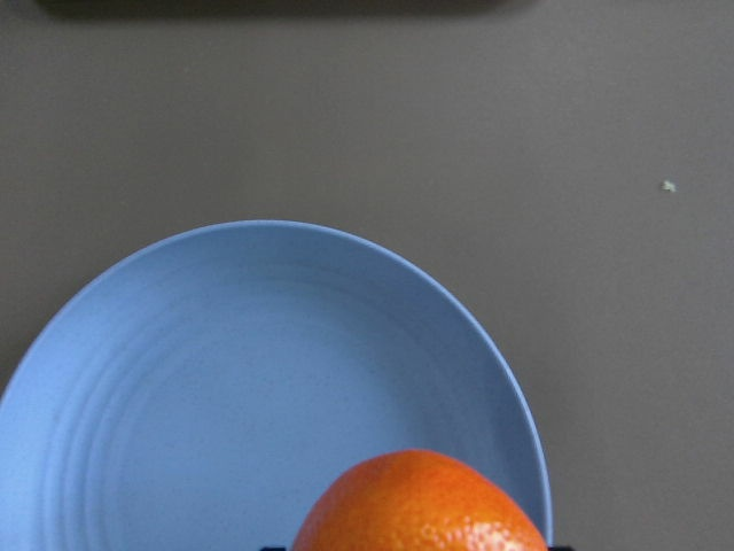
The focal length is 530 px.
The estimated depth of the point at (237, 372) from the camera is 239 mm.
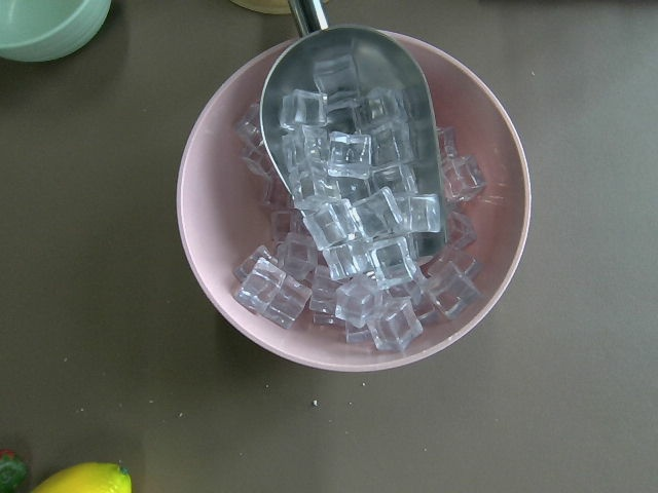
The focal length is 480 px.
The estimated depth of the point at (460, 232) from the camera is 316 mm.
